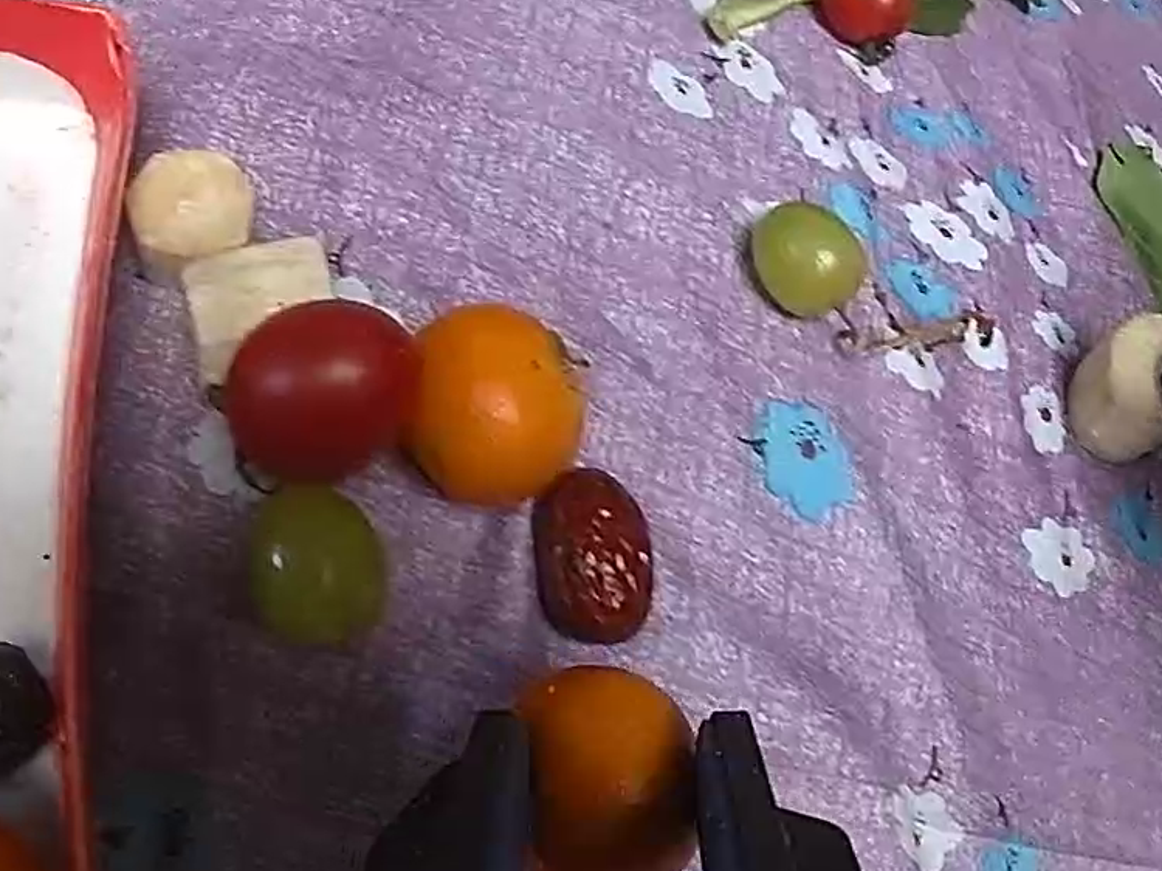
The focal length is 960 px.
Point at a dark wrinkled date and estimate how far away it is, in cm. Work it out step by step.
Location: (592, 533)
Endpoints: (587, 470), (600, 641)
Size in pixels = √((600 - 587)² + (641 - 470)²) = 171 px
Physical size ≈ 3.1 cm
Depth = focal length · physical size / size in pixels = 960 · 3.1 / 171 = 17.4 cm
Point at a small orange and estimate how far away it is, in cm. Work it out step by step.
Location: (498, 414)
Endpoints: (486, 504), (508, 306)
Size in pixels = √((508 - 486)² + (504 - 306)²) = 199 px
Physical size ≈ 3.4 cm
Depth = focal length · physical size / size in pixels = 960 · 3.4 / 199 = 16.4 cm
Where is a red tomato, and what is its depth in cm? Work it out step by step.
Location: (326, 372)
Endpoints: (319, 301), (319, 481)
Size in pixels = 481 - 301 = 180 px
Physical size ≈ 2.8 cm
Depth = focal length · physical size / size in pixels = 960 · 2.8 / 180 = 14.9 cm
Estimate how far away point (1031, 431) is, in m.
0.252
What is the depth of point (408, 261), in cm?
19.2
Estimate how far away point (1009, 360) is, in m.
0.257
